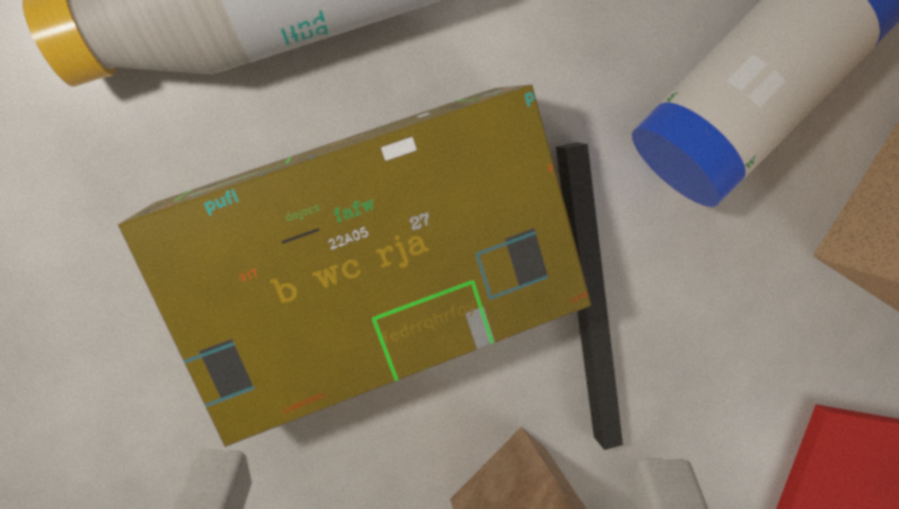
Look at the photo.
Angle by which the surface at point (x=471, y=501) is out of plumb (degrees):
0 degrees
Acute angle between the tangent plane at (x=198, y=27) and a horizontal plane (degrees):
30 degrees
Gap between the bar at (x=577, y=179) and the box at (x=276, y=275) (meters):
0.012 m
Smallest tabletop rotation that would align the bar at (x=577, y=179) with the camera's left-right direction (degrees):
80 degrees
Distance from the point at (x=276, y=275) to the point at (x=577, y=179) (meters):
0.133 m
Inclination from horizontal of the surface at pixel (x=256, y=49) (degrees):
66 degrees
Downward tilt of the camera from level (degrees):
72 degrees
